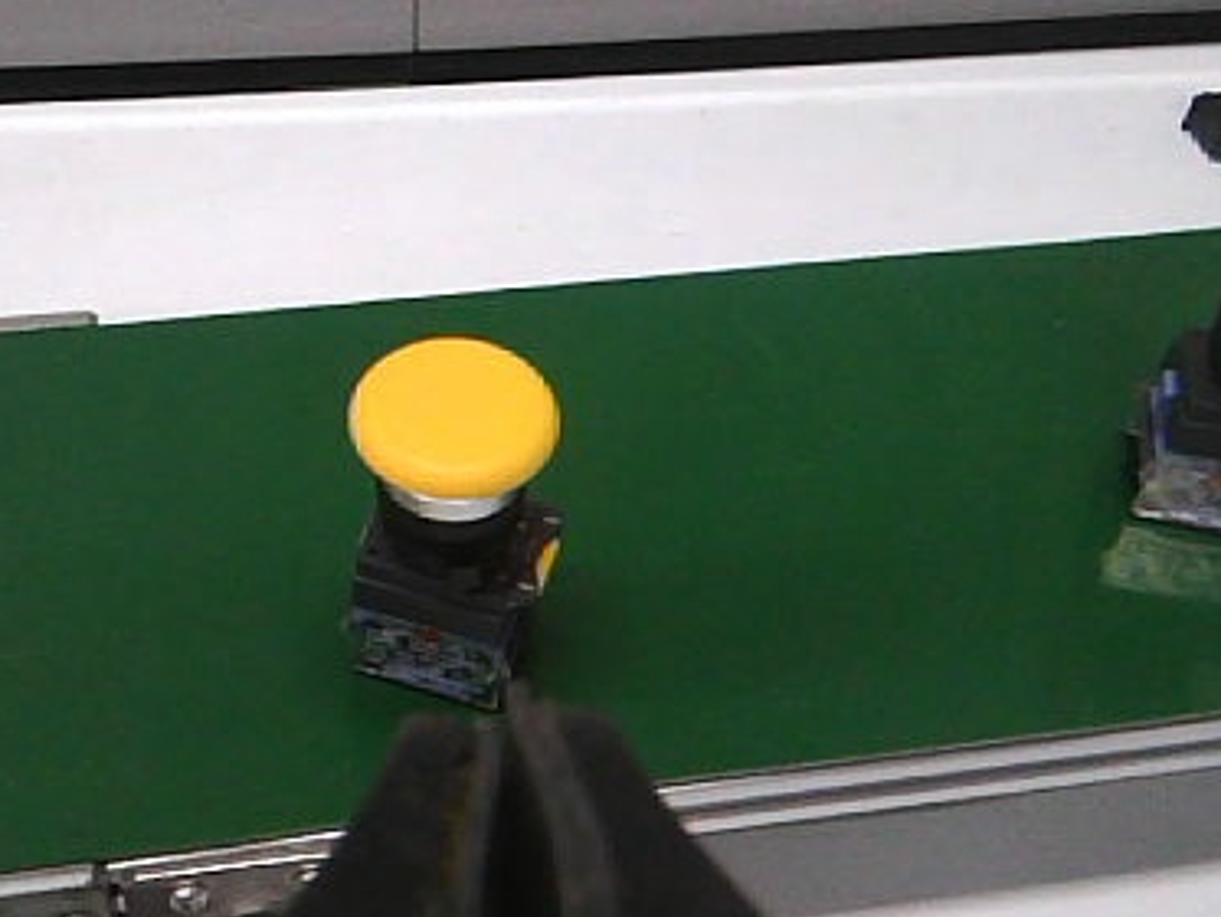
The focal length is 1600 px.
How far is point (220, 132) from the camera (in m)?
0.566
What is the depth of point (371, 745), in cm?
32.9
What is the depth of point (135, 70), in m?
0.577
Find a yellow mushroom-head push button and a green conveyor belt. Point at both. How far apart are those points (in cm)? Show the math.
Yellow mushroom-head push button: pixel (450, 417), depth ≈ 28.4 cm
Green conveyor belt: pixel (44, 587), depth ≈ 35.2 cm
Difference in the image plane ≈ 9.8 cm
Depth difference = 35.2 - 28.4 = 6.8 cm
Total distance = √(difference in the image plane² + depth difference²) = √(9.8² + 6.8²) = 11.9 cm
